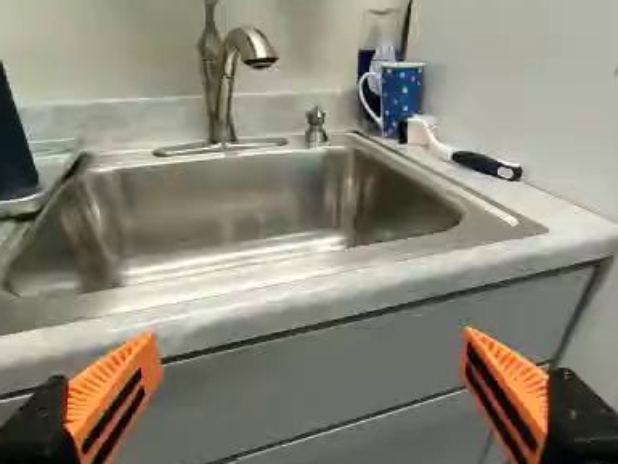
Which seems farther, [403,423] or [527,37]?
[527,37]

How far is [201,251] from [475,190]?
0.51 metres

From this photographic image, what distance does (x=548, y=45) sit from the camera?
53.1 centimetres

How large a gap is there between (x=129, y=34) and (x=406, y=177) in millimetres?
582

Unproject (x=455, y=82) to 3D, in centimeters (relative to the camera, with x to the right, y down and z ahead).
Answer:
(26.6, -27.0, 71.9)

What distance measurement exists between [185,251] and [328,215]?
300mm

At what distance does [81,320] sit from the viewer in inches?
12.32

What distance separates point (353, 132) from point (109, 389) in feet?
2.69

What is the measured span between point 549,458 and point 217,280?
29.9 centimetres

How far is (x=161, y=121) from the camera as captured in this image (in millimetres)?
797

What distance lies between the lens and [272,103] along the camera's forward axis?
851mm

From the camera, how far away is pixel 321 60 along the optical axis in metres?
0.87

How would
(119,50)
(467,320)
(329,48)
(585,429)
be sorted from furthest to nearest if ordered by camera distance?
(329,48)
(119,50)
(467,320)
(585,429)

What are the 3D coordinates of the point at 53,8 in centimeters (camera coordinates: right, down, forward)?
(-44.9, -39.0, 69.2)

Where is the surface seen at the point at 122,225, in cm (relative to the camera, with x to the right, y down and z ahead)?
(-34.7, -1.0, 71.5)

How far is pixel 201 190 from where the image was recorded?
0.74m

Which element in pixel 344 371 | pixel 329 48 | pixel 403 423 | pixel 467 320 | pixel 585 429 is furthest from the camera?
pixel 329 48

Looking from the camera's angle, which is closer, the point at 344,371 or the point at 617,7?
the point at 344,371

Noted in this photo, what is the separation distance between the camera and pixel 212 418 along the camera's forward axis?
360 mm

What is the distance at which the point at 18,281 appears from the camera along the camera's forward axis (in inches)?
15.24

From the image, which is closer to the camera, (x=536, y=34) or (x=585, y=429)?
(x=585, y=429)

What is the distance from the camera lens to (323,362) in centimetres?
38.1

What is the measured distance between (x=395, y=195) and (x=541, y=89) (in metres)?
0.25
